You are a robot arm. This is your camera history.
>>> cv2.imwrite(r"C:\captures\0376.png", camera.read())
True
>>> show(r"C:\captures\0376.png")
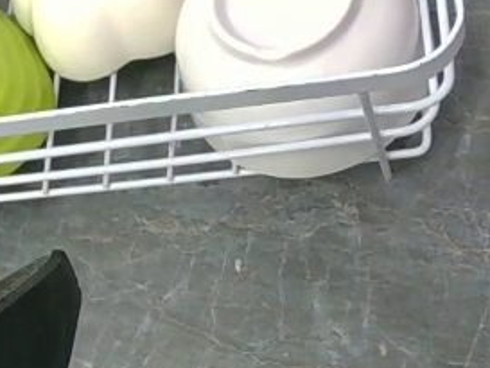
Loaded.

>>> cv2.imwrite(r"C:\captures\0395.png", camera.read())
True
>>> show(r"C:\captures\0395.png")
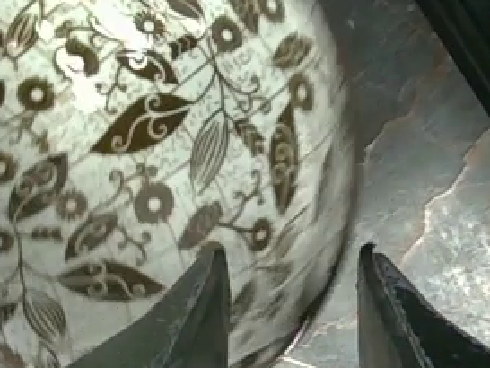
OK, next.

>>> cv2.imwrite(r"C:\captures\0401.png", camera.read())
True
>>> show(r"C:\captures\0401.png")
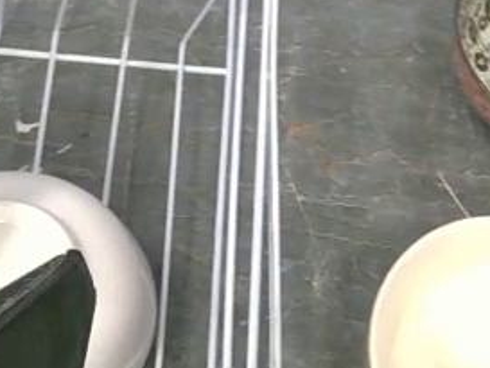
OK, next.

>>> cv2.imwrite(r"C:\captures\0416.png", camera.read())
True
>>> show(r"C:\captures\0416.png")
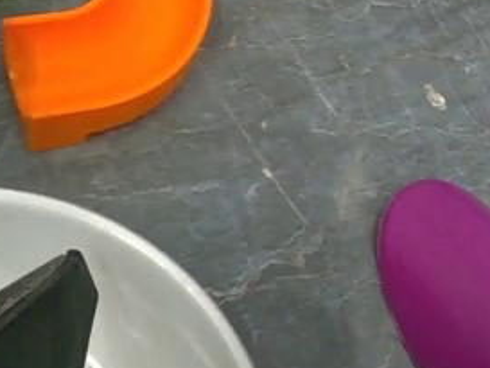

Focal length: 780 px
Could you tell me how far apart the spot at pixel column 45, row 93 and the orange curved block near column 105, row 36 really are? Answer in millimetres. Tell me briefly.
I'd say 25 millimetres.

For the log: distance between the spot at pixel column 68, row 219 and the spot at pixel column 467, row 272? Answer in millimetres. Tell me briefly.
It's about 115 millimetres.

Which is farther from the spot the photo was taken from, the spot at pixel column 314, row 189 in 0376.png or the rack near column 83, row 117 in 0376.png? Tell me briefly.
I think the spot at pixel column 314, row 189 in 0376.png.

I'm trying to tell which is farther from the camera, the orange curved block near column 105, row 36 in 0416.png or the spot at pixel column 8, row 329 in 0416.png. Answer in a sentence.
The orange curved block near column 105, row 36 in 0416.png is further away.

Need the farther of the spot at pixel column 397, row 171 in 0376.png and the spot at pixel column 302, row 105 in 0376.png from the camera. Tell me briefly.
Looks like the spot at pixel column 397, row 171 in 0376.png.

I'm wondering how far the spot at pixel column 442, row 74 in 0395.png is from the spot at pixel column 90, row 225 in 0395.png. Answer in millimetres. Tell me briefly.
Somewhere around 88 millimetres.

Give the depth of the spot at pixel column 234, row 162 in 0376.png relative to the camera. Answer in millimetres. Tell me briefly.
Depth: 327 millimetres.

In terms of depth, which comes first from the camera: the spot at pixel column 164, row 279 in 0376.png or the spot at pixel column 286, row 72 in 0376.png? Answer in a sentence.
The spot at pixel column 286, row 72 in 0376.png is nearer the lens.

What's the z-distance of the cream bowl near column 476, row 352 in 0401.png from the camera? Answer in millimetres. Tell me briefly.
That's 353 millimetres.

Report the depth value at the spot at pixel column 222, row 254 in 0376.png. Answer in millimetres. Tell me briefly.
344 millimetres or so.

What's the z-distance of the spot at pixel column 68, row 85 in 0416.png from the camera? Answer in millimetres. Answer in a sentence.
The camera is 213 millimetres from the spot at pixel column 68, row 85 in 0416.png.

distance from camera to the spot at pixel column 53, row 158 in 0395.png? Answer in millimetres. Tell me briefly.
Estimated at 183 millimetres.

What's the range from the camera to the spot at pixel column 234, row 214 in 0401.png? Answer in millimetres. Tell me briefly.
About 374 millimetres.

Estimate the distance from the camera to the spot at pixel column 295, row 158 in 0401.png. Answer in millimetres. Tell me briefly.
That's 394 millimetres.

